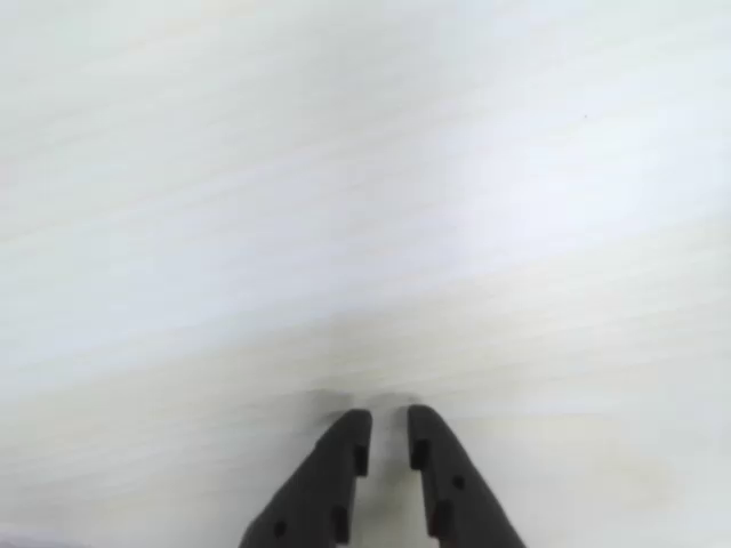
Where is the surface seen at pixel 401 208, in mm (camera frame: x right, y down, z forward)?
(21, -28, 121)

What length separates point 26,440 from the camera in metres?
0.14

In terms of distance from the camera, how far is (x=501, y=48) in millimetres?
112

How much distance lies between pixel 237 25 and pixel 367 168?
0.192ft

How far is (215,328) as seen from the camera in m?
0.13

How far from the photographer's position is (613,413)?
0.12 m

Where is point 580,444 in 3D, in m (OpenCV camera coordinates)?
(0.074, 0.043, 0.118)

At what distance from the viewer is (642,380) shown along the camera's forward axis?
115 millimetres

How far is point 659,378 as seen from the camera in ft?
0.38

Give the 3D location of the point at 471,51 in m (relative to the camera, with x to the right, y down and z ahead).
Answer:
(0.039, -0.071, 0.113)

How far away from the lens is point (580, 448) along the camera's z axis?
0.12 meters

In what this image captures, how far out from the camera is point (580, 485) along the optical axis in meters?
0.12

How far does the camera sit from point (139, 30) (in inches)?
4.87
